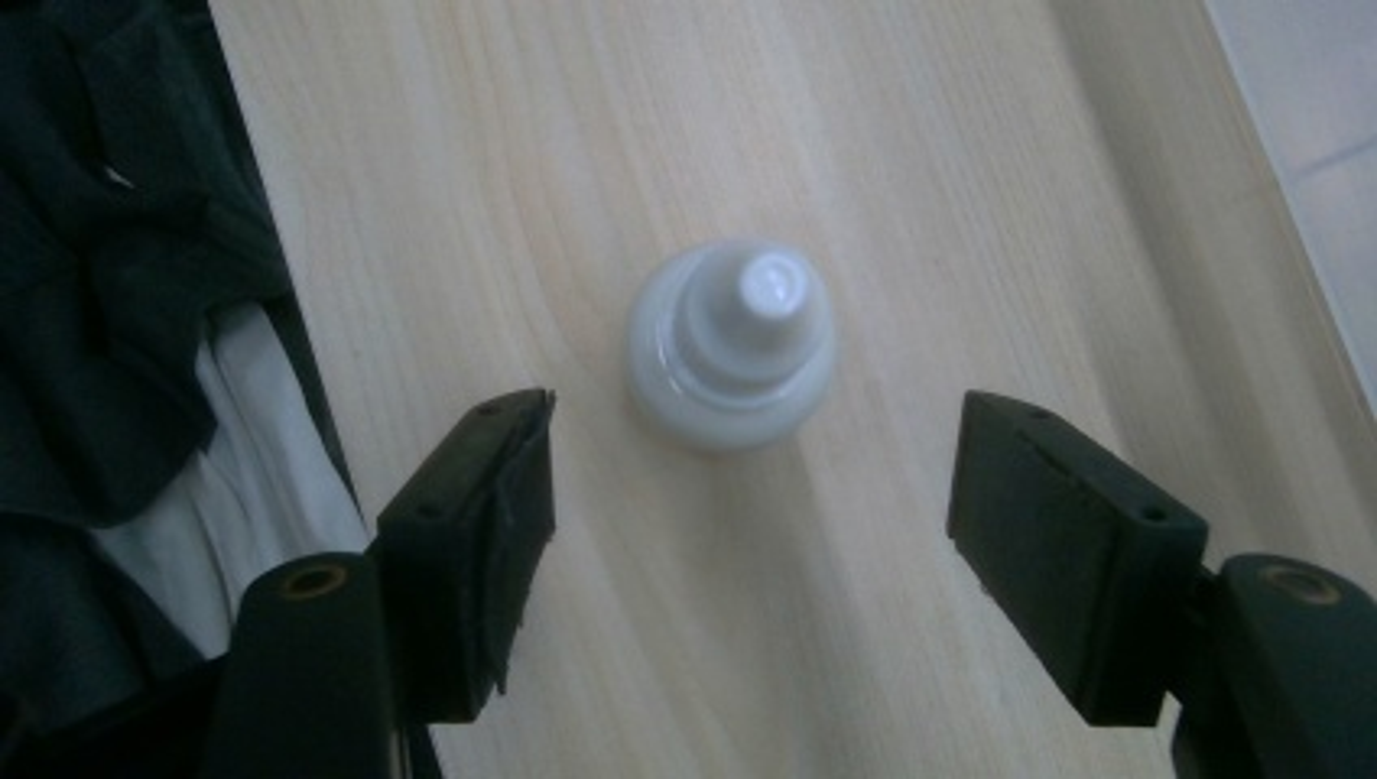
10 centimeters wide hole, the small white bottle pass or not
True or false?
True
